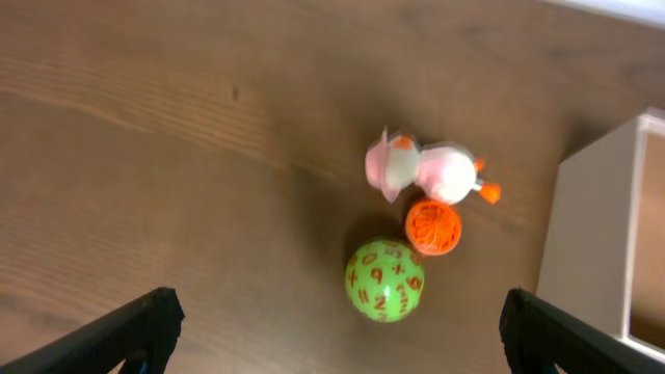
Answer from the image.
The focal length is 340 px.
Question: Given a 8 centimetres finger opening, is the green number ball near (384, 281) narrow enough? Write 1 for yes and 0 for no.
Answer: 1

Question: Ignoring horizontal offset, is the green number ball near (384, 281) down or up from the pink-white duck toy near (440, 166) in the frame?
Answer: Down

